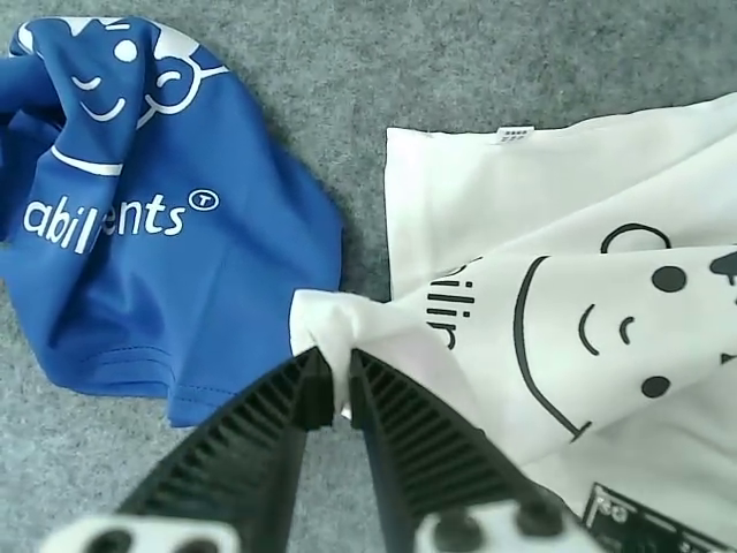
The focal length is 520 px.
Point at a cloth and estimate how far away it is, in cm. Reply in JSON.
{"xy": [165, 230], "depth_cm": 21.0}
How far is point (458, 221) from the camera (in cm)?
23.4
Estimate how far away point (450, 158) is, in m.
0.23
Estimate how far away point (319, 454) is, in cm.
23.4
